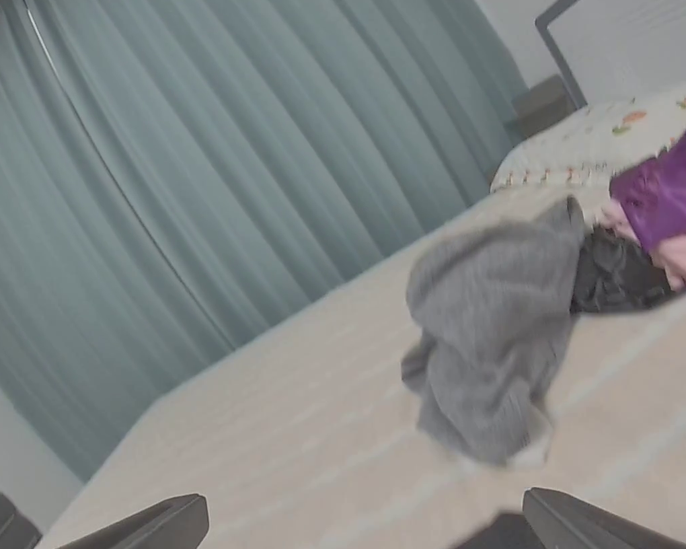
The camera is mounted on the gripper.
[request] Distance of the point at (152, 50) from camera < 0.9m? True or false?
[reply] False
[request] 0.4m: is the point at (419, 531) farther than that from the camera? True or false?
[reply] False
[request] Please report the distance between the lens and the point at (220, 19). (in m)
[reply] 1.27m
